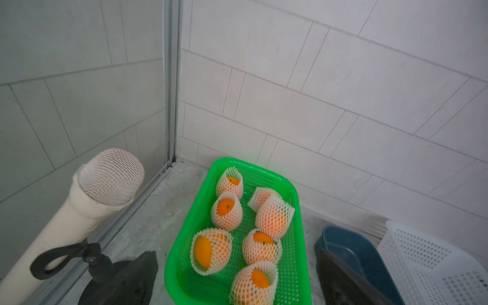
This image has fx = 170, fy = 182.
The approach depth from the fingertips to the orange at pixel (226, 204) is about 10 in.
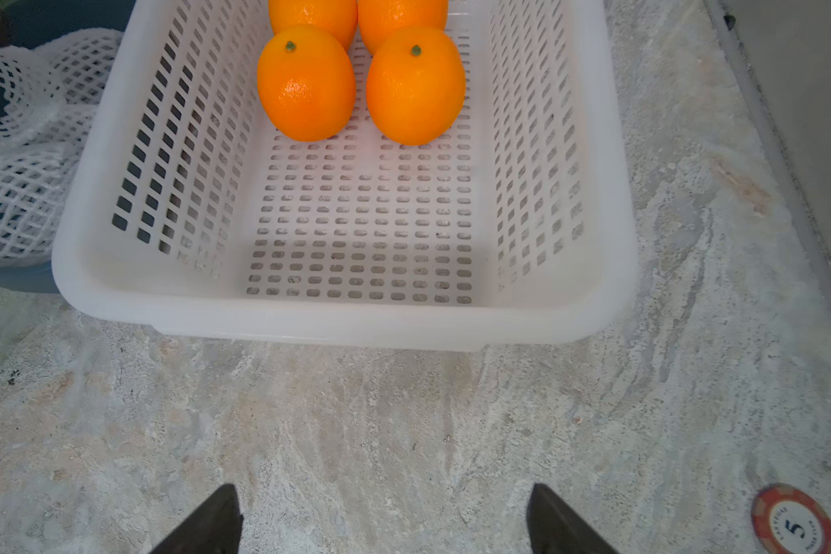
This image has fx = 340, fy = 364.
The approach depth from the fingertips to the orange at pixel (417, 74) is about 8 in.
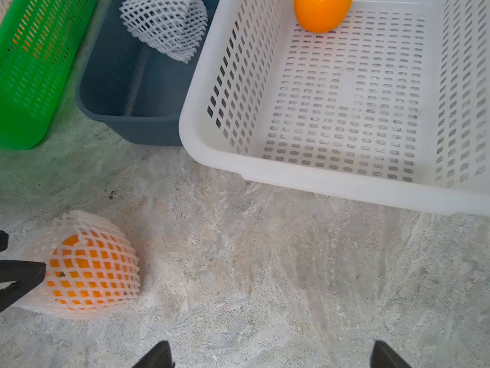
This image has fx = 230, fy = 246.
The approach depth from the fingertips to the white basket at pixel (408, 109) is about 9 in.
